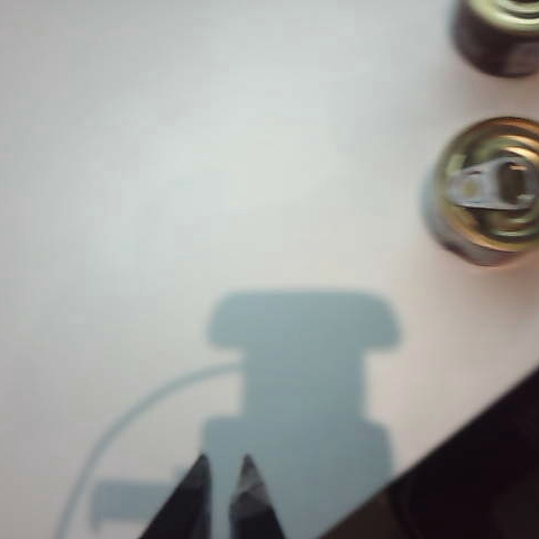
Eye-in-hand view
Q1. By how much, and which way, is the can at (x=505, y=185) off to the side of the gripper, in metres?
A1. Right 0.097 metres

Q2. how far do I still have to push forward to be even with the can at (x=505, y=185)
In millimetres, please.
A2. 124 millimetres

